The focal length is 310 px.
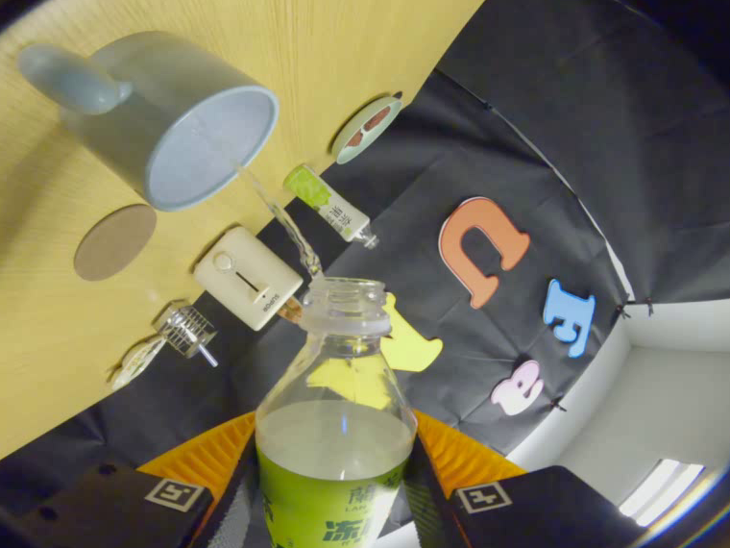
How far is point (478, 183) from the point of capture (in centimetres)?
85.1

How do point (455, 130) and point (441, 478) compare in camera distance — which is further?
point (455, 130)

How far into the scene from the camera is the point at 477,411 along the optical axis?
92.9 centimetres

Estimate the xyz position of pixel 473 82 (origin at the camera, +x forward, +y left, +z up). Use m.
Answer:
(0.742, -0.356, 0.694)

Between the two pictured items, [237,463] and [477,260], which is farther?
[477,260]

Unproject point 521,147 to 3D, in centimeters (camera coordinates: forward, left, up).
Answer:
(84.1, -52.2, 47.9)

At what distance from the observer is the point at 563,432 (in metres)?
1.044

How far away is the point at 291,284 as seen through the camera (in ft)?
1.617

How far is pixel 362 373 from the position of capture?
0.334 feet

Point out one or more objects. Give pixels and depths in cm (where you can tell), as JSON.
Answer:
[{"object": "round patterned disc", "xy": [366, 128]}, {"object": "clear bottle", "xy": [334, 435]}, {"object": "light blue mug", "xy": [166, 118]}, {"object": "round brown coaster", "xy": [115, 241]}, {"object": "small green-and-white tube", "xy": [329, 205], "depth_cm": 53.6}, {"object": "wooden table", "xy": [3, 254]}]

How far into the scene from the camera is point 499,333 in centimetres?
92.4

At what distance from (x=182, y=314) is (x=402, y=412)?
1.851 feet

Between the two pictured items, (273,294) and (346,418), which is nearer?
(346,418)

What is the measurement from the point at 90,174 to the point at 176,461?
0.230 metres

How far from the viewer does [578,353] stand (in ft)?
3.267

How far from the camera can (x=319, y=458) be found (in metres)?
0.083

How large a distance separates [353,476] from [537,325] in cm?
106.8

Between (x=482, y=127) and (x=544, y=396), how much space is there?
1.138 metres
